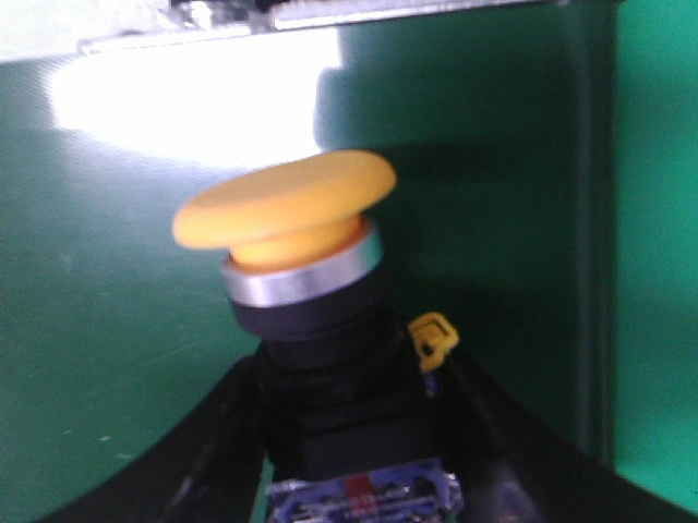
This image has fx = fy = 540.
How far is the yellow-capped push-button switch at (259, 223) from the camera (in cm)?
9.2
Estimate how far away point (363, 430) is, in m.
0.09
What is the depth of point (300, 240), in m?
0.09
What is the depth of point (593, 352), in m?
0.14
